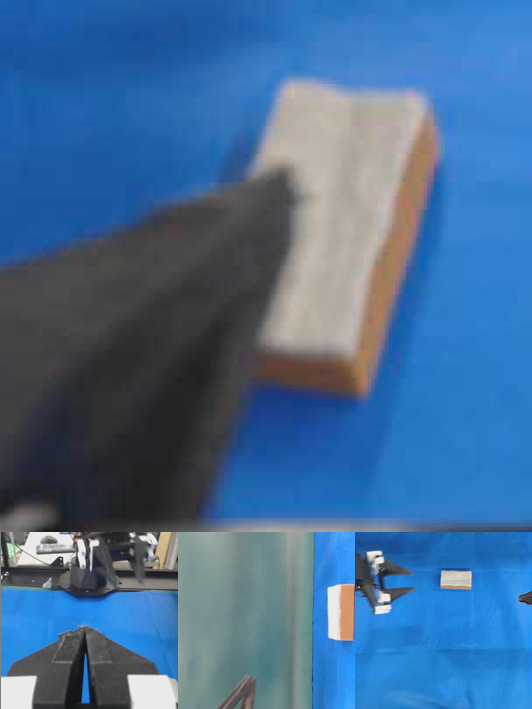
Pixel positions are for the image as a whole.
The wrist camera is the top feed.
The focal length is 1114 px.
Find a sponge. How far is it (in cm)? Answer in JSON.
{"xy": [338, 233], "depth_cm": 35.3}
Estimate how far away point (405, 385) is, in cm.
35.5
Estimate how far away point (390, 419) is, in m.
0.348
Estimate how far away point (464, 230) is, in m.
0.392
